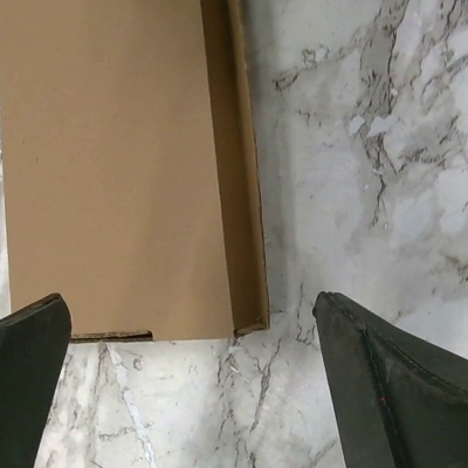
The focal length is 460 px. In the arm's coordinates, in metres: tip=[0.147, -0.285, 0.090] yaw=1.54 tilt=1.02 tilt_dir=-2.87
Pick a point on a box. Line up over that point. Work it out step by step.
Box: at (131, 157)
Spot straight below the gripper: (251, 297)
Gap right in the image ≈ -0.054 m
Gap up in the image ≈ 0.065 m
Image right, in the arm's axes = (cos(yaw), sin(yaw)) = (cos(1.54), sin(1.54)) = (0.031, 1.000)
Image up, in the arm's axes = (-sin(yaw), cos(yaw)) = (-1.000, 0.031)
Move = gap right × image right + gap up × image up = -0.054 × (0.031, 1.000) + 0.065 × (-1.000, 0.031) = (-0.067, -0.052) m
Target = tip + move = (0.147, -0.285) + (-0.067, -0.052) = (0.080, -0.337) m
Distance to move = √((-0.067)² + (-0.052)²) = 0.085 m
Already lined up (within 0.02 m)? 0.085 ≥ 0.02, so no
